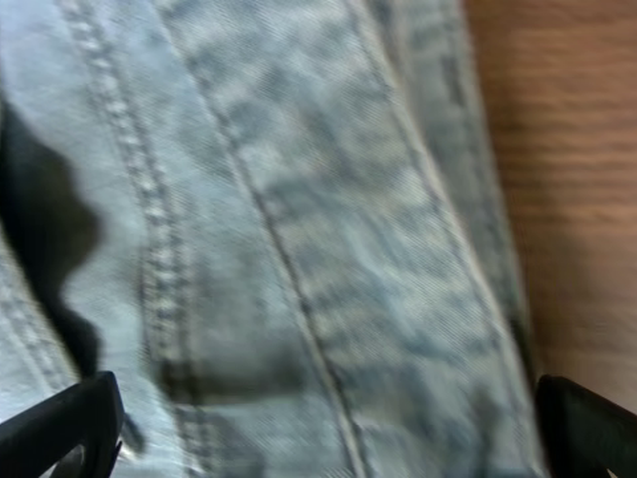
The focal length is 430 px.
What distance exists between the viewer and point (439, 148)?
102 millimetres

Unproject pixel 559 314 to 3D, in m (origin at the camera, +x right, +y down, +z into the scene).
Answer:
(0.057, 0.018, 0.099)

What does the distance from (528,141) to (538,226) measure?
0.78 inches

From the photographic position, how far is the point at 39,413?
7.2 cm

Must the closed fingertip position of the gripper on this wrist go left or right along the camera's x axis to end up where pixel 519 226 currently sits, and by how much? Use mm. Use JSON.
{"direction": "right", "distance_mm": 44}

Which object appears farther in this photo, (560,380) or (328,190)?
(328,190)

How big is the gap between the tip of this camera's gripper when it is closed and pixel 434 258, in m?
0.039

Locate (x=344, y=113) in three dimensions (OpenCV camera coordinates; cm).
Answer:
(0.7, -3.1, 10.6)

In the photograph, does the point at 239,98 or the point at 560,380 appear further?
the point at 239,98

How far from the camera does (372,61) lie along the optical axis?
102mm

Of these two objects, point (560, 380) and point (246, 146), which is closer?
point (560, 380)

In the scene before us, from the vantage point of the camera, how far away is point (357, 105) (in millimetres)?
105

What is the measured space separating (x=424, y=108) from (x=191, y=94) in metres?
0.064

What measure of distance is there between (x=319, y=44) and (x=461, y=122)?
0.040 m

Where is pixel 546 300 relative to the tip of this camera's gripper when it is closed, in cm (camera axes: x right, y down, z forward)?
(5.0, -2.0, 0.5)

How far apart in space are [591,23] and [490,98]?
0.024 metres

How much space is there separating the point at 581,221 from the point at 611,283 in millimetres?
16

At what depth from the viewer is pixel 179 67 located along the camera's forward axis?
4.78 inches

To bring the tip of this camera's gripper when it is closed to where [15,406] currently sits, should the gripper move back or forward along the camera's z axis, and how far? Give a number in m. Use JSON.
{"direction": "forward", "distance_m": 0.050}

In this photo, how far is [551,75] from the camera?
0.091 meters

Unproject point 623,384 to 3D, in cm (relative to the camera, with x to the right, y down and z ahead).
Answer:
(7.1, 3.4, 9.7)

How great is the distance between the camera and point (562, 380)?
8.7cm

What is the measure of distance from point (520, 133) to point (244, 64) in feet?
0.234

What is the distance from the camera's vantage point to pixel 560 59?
0.296ft

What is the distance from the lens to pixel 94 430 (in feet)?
0.279
